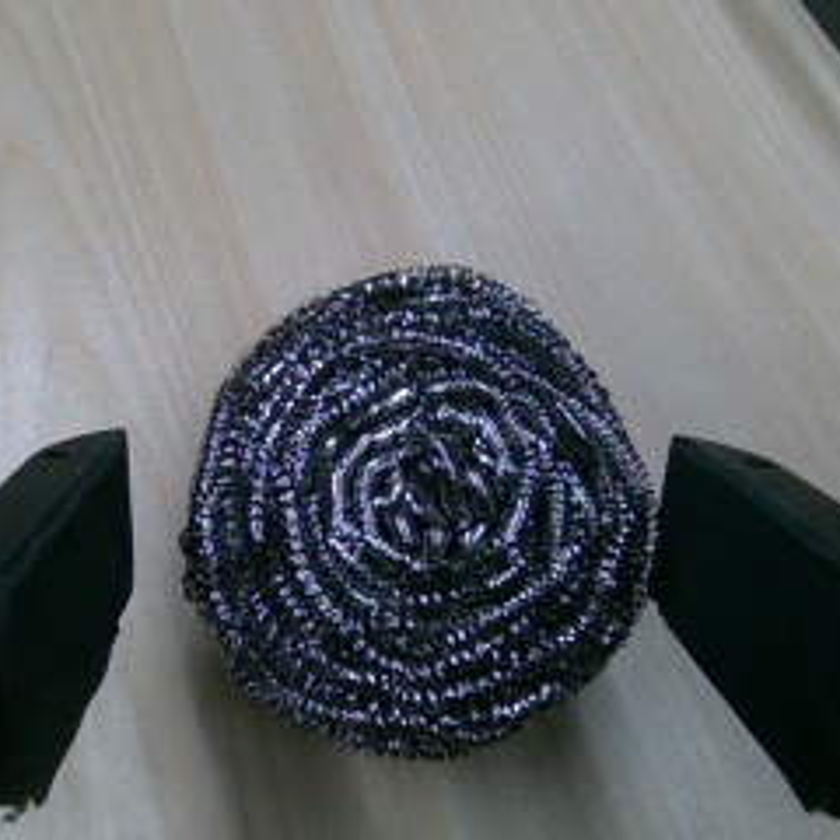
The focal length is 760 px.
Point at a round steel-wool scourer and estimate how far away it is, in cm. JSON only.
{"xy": [418, 537], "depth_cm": 9.1}
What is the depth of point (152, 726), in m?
0.12
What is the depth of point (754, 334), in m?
0.14
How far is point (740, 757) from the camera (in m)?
0.11
